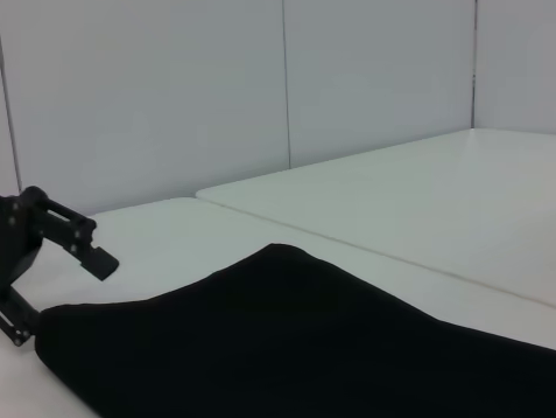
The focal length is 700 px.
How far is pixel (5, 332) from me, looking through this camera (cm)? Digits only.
48.1
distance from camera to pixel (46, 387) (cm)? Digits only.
43.5
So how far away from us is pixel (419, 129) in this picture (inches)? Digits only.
46.3
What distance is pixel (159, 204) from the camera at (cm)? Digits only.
86.0
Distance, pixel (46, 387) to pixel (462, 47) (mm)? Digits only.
953
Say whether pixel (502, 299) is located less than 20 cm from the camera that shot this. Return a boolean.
False
